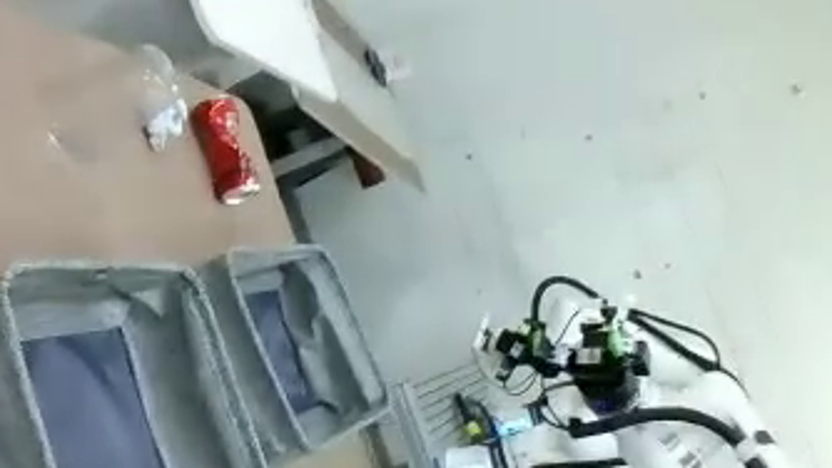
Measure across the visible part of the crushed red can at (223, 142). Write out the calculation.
True span ≈ 13.0 cm
Endpoints: (212, 98), (238, 202)
Apparent span = √((238 − 212)² + (202 − 98)²) = 107 px
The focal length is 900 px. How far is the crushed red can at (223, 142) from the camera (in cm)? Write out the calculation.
Depth = focal length × true span / apparent span = 900 × 13.0 / 107 = 109.3 cm
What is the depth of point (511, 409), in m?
2.416
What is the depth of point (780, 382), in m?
3.328
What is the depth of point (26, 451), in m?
0.504
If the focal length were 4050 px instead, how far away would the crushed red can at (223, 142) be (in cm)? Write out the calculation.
Depth = focal length × true span / apparent span = 4050 × 13.0 / 107 = 492.1 cm
